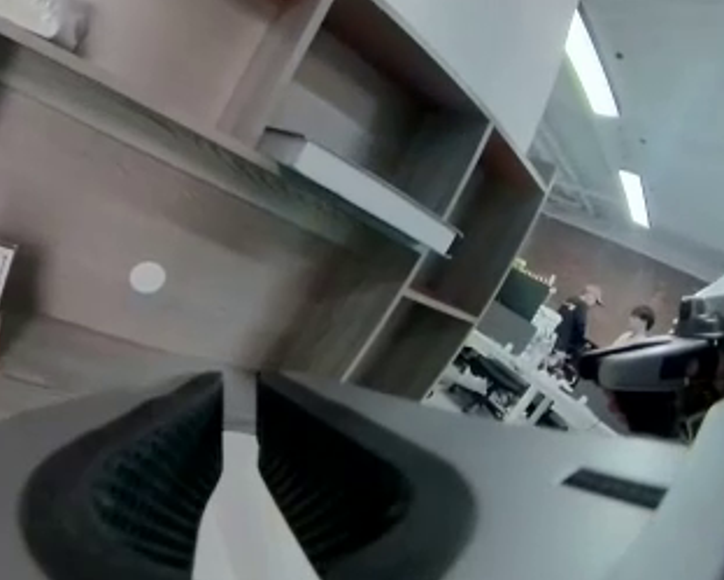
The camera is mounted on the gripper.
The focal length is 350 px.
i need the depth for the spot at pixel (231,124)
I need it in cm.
It's 34.5 centimeters away.
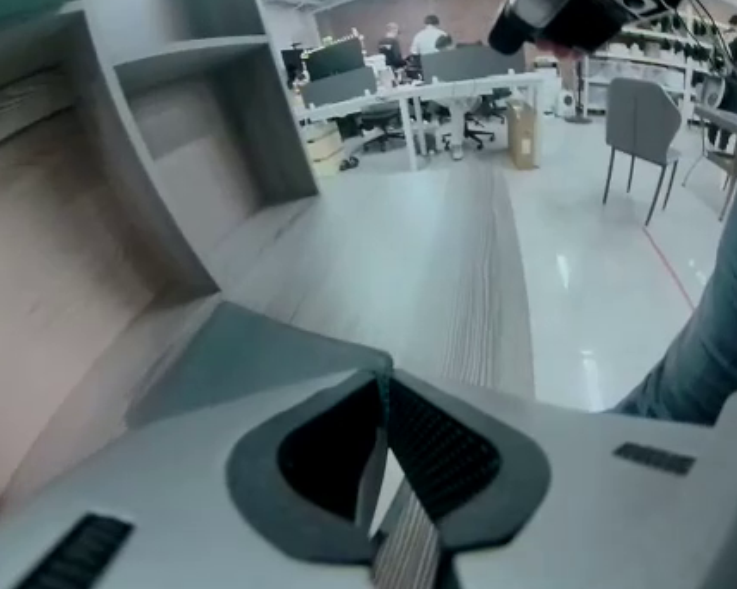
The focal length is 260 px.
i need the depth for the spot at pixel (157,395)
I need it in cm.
It's 20.2 centimeters away.
